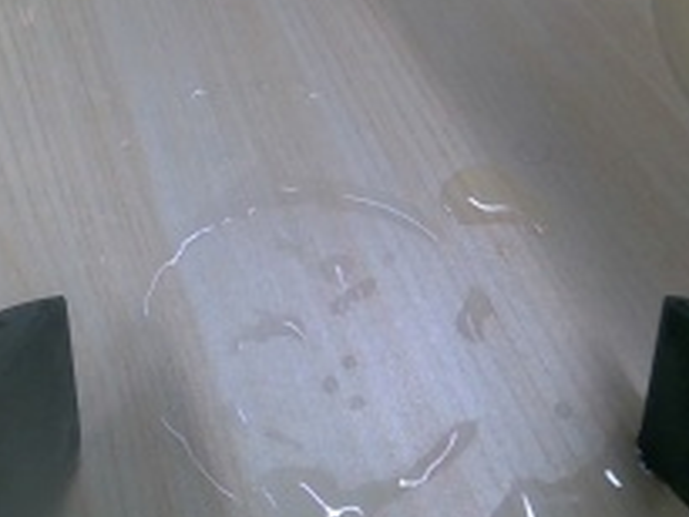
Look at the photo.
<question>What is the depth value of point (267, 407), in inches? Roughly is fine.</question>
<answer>Close to 4 inches.</answer>
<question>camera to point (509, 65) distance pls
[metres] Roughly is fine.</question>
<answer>Estimated at 0.14 metres.</answer>
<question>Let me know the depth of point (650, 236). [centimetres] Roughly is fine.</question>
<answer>Somewhere near 12 centimetres.</answer>
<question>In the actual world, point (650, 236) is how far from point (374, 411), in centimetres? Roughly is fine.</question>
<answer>I get 6 centimetres.</answer>
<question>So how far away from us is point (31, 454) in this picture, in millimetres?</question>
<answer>73 millimetres.</answer>
